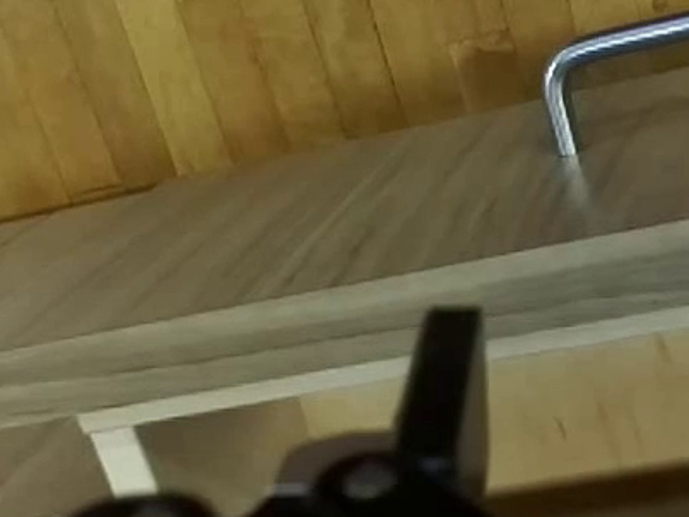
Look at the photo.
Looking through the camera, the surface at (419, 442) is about 127 mm away.
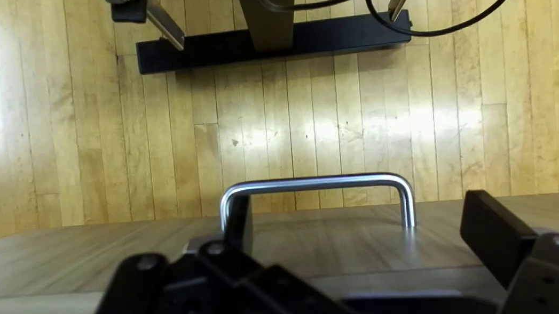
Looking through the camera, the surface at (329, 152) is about 916 mm away.
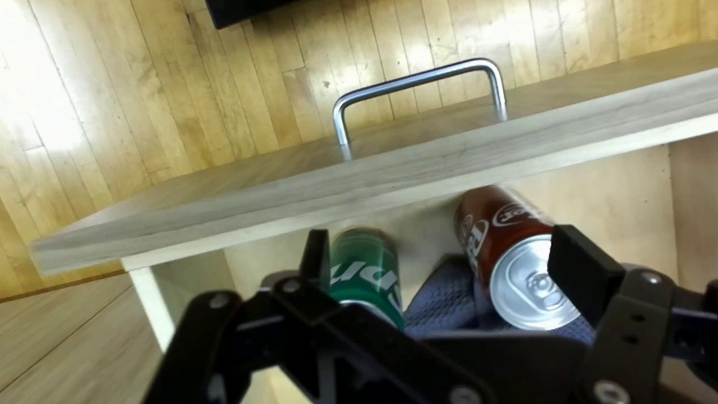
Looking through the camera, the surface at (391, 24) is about 913 mm away.
